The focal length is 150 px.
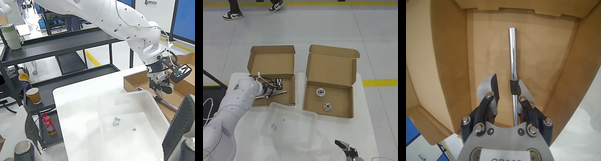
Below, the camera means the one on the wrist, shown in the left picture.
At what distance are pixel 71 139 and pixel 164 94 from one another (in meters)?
0.418

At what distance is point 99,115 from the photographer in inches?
21.25

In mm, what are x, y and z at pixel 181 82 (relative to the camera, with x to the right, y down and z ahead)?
(350, 12, 605)

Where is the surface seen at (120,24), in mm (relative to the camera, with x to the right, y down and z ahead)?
(63, -162, 439)

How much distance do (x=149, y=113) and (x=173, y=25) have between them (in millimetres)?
2801

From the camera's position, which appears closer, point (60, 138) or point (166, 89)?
point (166, 89)

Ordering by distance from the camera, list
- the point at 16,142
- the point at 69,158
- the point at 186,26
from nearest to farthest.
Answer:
the point at 16,142, the point at 69,158, the point at 186,26

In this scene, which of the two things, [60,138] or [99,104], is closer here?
[99,104]

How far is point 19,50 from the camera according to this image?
101.5 centimetres

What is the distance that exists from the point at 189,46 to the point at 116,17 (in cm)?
274.4

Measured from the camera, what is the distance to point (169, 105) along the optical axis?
558 mm

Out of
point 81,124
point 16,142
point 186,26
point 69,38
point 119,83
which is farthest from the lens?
point 186,26

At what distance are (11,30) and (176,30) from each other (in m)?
2.724

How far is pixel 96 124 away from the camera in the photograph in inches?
21.02

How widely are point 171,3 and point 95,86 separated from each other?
9.070ft

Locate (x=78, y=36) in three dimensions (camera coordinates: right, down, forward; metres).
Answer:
(-0.147, -0.311, 1.127)

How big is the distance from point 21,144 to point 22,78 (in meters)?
1.214

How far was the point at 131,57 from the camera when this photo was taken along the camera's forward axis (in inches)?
41.44

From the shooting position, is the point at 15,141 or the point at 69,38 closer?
the point at 15,141

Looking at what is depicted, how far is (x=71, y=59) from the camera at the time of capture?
7.677 ft

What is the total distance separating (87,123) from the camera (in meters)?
0.540

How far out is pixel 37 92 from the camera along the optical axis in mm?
1119

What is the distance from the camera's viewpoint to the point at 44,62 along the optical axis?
273.7 cm
